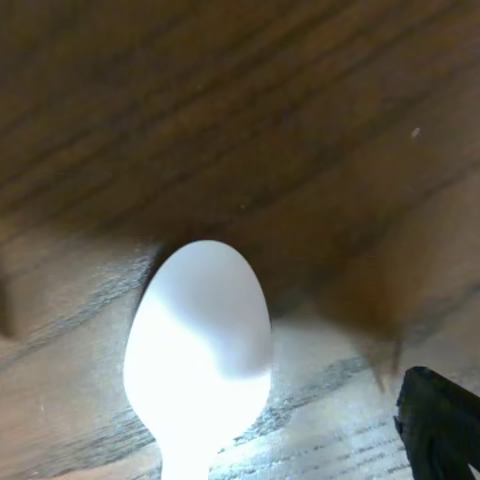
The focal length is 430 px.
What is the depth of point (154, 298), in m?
0.10
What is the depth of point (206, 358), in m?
0.10
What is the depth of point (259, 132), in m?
0.09
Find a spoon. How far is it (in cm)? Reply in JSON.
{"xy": [199, 346], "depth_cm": 9.8}
